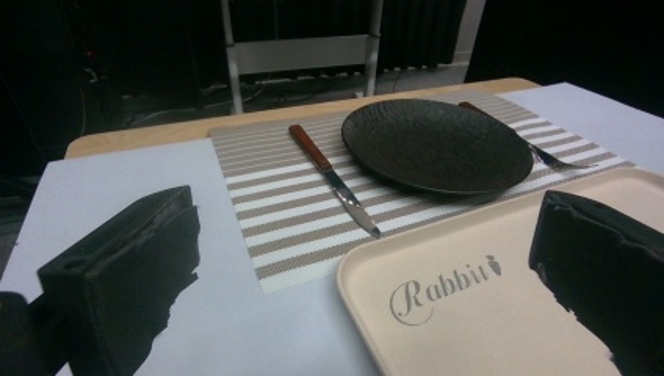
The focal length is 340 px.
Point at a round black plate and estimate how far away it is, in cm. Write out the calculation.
Location: (436, 146)
Endpoints: (342, 127), (531, 165)
Size in the image = √((531 - 342)² + (165 - 127)²) = 193 px
Actual size ≈ 20.3 cm
Depth = focal length × actual size / size in the image = 340 × 20.3 / 193 = 35.8 cm
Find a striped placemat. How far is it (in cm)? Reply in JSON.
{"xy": [301, 231], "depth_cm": 28.9}
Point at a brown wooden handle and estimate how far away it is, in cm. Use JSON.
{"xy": [306, 143], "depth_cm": 38.9}
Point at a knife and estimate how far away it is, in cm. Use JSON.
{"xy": [345, 195], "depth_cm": 32.6}
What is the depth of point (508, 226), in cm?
30.0
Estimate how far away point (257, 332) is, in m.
0.214
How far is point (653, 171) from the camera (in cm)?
39.0
